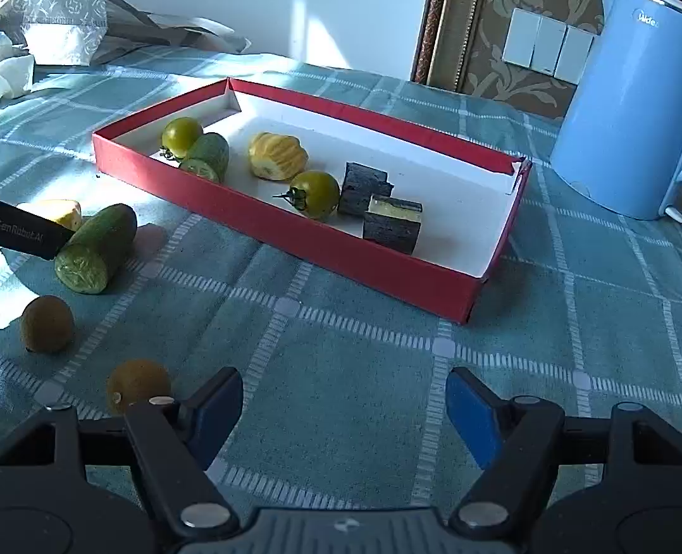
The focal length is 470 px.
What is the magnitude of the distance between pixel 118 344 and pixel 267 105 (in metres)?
0.318

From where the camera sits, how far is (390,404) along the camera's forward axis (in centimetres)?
22.6

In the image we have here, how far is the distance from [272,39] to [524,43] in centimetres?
45.2

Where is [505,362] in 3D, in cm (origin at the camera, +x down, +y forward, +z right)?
(4.9, 25.6, 9.3)

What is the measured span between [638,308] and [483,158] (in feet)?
0.607

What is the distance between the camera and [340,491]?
188 millimetres

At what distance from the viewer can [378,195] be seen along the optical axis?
0.321 m

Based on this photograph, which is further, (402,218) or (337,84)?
(337,84)

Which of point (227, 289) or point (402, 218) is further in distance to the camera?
point (402, 218)

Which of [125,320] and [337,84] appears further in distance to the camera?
[337,84]

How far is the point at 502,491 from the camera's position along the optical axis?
2.43 inches

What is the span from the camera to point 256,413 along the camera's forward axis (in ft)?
0.699

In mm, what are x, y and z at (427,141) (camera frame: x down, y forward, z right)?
(-122, 410, 78)

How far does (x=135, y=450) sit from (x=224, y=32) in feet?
2.219

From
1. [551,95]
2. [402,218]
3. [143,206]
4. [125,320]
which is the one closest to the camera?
[125,320]

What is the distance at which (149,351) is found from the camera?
22.9cm

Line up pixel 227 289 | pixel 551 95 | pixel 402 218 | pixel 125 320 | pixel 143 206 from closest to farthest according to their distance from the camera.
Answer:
pixel 125 320 < pixel 227 289 < pixel 402 218 < pixel 143 206 < pixel 551 95

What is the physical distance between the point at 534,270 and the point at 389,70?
22.98 inches

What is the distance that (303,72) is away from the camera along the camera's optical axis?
60.4 cm

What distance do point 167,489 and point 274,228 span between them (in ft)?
0.784

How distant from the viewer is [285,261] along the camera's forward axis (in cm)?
29.7

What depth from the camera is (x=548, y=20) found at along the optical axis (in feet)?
1.941

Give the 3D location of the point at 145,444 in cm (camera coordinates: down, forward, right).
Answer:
(2.9, 7.4, -3.4)
